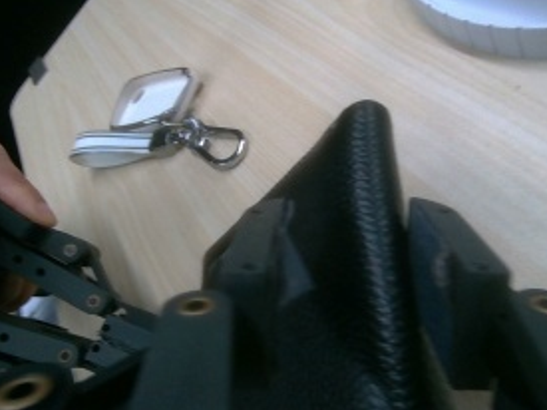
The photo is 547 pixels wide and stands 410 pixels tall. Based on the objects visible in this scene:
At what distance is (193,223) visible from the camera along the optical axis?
0.23 meters

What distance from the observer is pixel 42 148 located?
1.247ft

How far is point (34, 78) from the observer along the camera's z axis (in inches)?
18.17

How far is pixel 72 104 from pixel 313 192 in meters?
0.32

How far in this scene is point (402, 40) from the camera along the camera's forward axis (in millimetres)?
185

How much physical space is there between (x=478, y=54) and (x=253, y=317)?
0.14 metres

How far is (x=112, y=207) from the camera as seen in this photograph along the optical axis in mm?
277

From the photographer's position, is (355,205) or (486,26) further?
(486,26)

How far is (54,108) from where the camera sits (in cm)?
39.7

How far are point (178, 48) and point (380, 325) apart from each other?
271 mm

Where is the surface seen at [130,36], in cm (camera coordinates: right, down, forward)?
(-11.6, -13.7, 36.1)

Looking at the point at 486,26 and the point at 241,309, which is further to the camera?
the point at 486,26

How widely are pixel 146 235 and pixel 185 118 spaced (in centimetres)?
7.0

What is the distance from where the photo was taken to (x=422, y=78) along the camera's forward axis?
0.562ft

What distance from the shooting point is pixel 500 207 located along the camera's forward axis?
0.442 ft

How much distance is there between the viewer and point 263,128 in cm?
21.9

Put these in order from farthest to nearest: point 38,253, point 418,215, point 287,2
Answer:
point 287,2 → point 38,253 → point 418,215

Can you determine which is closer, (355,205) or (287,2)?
(355,205)

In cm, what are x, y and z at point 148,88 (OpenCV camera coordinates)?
(-7.8, -7.3, 27.9)

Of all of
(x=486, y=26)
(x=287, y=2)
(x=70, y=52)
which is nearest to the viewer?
(x=486, y=26)

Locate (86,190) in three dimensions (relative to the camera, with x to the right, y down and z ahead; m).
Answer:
(-0.128, -0.010, 0.307)

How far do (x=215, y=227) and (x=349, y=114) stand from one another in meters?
0.11

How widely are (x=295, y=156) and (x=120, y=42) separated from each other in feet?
0.80
